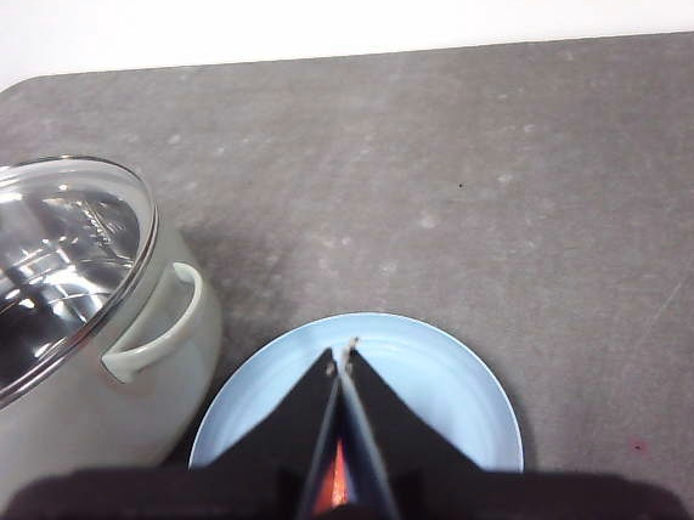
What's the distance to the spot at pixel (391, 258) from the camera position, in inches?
I'd estimate 18.4 inches.
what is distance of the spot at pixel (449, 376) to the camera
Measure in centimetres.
The camera is 36.8 centimetres from the spot at pixel (449, 376).
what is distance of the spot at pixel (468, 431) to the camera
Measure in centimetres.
It's about 34.4 centimetres away.
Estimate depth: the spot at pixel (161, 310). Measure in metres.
The camera is 0.319 metres from the spot at pixel (161, 310).
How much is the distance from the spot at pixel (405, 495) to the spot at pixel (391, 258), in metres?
0.403 metres or so.
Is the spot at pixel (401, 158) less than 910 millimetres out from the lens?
yes
